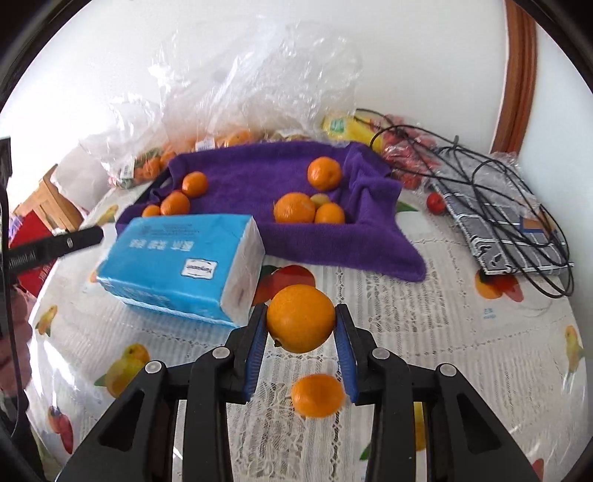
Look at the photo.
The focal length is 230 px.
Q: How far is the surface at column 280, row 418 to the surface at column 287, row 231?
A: The distance is about 15.4 cm.
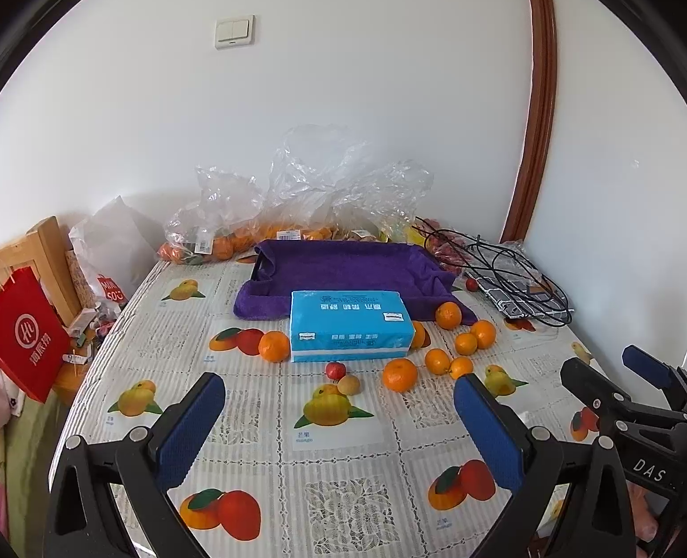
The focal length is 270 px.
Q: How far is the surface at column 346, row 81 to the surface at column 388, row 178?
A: The distance is about 28.4 cm.
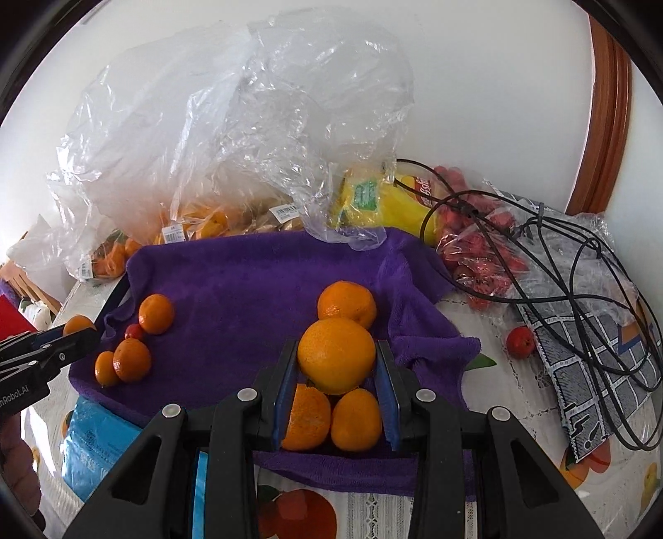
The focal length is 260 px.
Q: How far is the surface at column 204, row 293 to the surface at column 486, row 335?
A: The distance is about 27.6 cm.
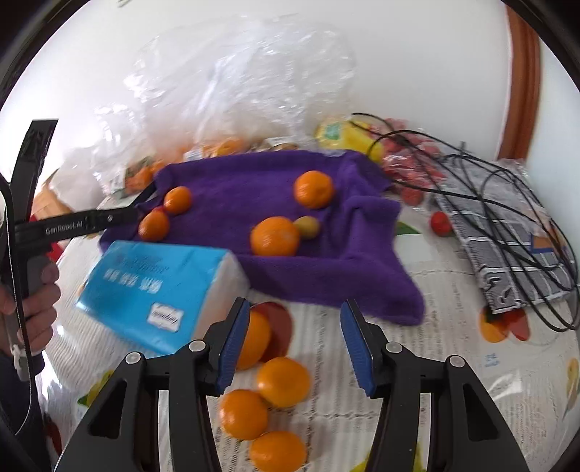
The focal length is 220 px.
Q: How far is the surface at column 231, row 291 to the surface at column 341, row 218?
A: The distance is about 12.1 cm.
